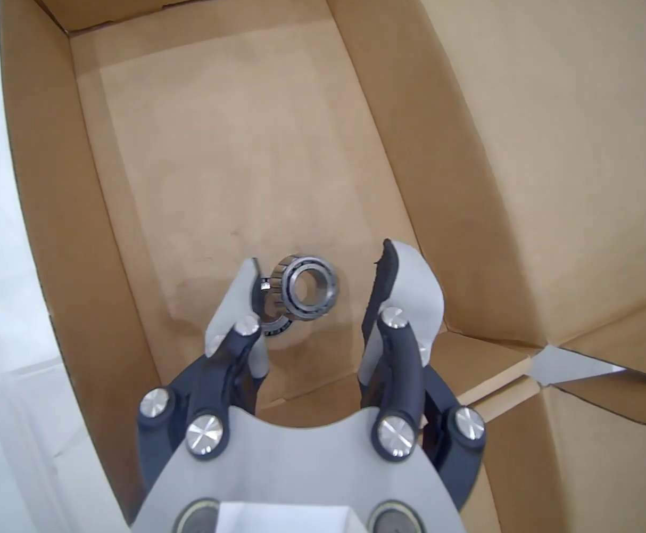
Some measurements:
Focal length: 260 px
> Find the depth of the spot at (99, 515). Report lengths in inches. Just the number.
5.7
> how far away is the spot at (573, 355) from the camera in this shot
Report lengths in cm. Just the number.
12.3
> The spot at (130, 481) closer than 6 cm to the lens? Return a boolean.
false
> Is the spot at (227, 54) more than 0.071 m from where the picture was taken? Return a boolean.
true
